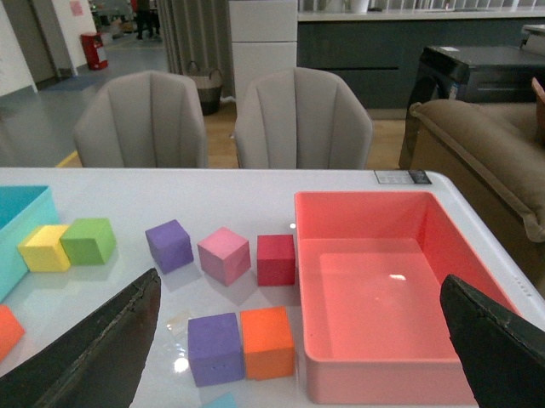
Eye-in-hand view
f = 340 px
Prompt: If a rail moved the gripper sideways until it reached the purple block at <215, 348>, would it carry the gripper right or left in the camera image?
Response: left

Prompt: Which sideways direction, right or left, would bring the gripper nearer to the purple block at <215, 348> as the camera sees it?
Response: left

